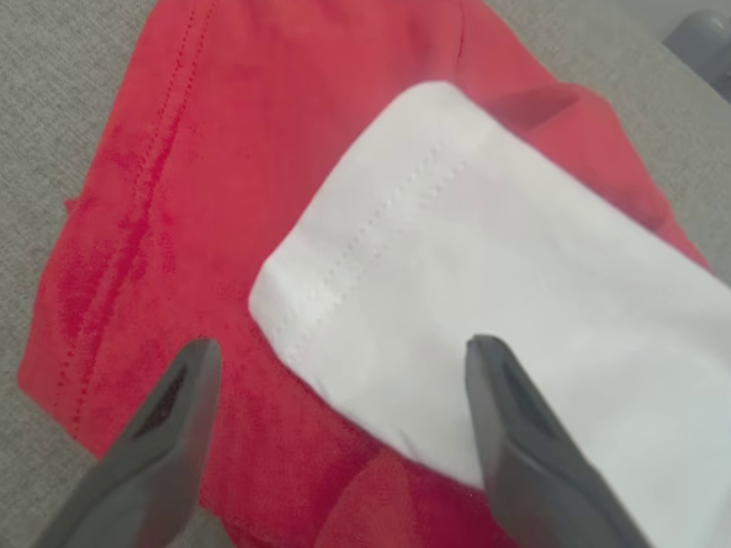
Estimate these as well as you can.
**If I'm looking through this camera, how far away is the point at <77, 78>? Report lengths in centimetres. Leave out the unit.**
17.4

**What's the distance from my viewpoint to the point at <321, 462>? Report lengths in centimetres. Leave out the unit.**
12.5

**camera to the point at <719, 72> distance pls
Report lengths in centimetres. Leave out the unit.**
53.9

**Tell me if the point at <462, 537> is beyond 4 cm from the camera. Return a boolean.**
true

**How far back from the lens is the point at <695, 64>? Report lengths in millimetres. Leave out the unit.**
535

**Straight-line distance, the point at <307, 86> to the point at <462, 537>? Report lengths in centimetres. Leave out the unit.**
11.8

